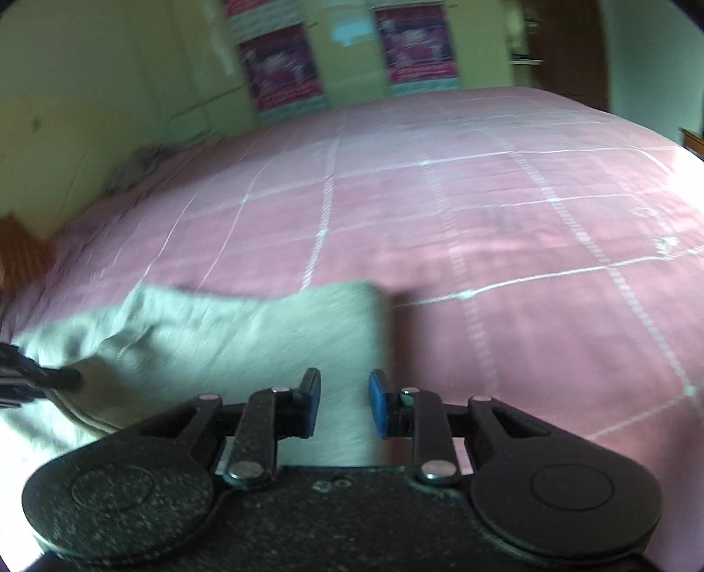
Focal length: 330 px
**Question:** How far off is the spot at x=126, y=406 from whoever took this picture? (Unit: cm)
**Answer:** Looks like 21.1cm.

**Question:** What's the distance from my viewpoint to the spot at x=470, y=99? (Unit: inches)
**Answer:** 34.0in or so.

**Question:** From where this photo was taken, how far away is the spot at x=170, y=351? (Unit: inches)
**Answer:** Estimated at 11.1in.

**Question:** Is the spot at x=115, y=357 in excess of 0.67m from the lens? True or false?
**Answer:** False

